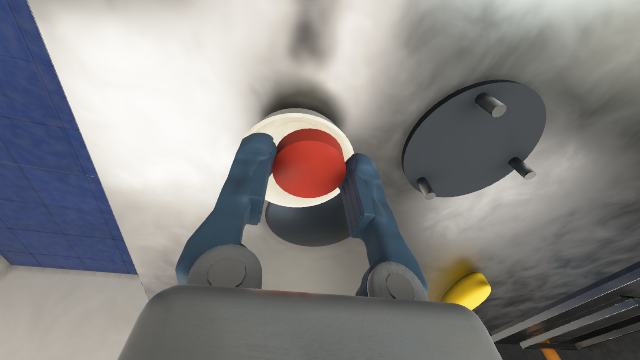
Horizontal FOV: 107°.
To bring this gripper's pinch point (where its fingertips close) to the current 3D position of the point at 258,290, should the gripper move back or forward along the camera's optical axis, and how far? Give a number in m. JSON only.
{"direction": "back", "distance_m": 0.075}

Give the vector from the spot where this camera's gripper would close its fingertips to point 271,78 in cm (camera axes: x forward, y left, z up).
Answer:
(9.1, 3.8, 8.3)

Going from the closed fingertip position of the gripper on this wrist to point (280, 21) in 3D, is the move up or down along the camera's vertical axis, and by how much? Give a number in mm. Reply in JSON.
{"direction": "up", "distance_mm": 116}

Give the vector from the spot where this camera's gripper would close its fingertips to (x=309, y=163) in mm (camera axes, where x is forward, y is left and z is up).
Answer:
(-14, -1, -1)

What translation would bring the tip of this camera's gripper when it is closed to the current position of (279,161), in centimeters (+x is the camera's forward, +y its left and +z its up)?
(-1.3, 1.3, 0.0)

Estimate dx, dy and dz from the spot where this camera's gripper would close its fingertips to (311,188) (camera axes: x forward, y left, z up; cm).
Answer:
(-0.3, -0.1, -1.3)

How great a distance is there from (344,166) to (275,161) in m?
0.033

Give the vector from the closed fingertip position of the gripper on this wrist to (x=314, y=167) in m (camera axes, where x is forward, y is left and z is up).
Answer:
(-0.012, -0.003, -0.003)

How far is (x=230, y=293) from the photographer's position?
4.5 centimetres

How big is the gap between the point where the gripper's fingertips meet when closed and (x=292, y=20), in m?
0.134

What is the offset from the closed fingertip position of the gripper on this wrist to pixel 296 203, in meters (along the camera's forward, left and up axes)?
(0.136, 0.020, -0.034)

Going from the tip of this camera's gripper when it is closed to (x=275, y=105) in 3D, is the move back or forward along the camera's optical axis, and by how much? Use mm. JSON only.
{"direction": "forward", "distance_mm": 108}

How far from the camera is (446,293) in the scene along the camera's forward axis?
52.5 centimetres

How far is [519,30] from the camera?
7.85 inches

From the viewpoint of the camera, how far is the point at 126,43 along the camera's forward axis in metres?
0.191

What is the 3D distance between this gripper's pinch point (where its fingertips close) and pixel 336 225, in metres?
0.229

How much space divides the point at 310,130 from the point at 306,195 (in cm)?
3.4

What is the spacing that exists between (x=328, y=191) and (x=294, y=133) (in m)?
0.035

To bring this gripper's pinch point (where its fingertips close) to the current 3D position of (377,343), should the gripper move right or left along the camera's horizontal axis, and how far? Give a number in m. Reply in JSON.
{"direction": "right", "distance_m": 0.016}

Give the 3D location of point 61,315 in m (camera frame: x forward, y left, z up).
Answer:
(1.679, 1.830, -0.959)
